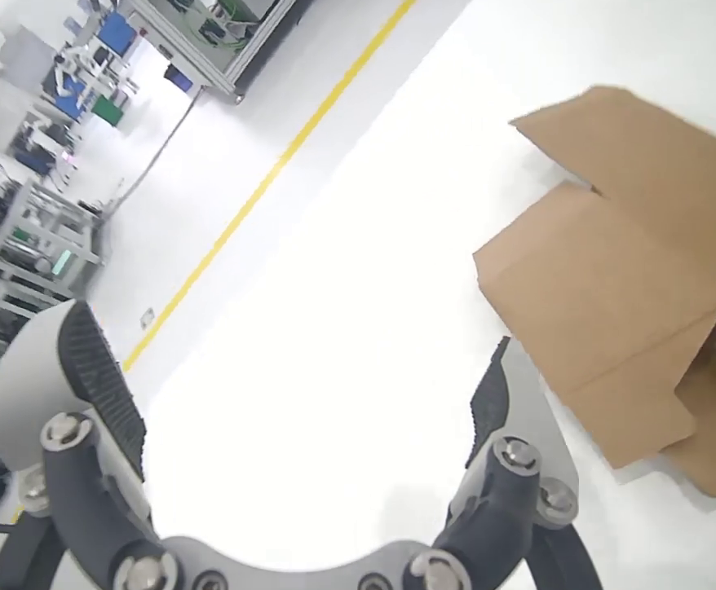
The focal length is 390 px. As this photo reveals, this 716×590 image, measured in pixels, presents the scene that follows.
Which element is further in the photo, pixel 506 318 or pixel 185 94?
pixel 185 94

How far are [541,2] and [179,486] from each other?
0.59 m

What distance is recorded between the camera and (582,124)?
265 millimetres

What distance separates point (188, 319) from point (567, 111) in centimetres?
185.4

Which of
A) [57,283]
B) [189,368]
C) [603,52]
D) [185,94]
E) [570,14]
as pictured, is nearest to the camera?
[603,52]

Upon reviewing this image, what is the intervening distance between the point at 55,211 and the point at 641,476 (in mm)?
4669

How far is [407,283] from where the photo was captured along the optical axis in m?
0.33

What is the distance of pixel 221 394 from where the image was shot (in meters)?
0.41

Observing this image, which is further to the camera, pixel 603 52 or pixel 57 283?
pixel 57 283

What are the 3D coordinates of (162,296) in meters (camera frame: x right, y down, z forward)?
(-1.136, 0.001, 2.139)

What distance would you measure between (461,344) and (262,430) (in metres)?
0.19

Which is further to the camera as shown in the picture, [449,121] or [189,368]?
[189,368]

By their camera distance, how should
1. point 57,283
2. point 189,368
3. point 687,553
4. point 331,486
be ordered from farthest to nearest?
point 57,283 → point 189,368 → point 331,486 → point 687,553

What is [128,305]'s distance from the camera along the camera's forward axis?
240.3 cm

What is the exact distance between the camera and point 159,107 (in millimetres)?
4416

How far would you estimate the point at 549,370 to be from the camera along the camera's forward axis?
0.666 ft

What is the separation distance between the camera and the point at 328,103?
193.6 cm

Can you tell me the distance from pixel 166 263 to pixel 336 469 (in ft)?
7.68

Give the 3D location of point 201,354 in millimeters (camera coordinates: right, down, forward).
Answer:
(-196, 75, 463)

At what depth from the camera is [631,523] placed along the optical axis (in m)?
0.19

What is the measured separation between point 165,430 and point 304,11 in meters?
3.15

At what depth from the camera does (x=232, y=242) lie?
1.91 m

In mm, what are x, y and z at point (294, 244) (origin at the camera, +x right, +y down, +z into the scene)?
(-72, -58, 447)
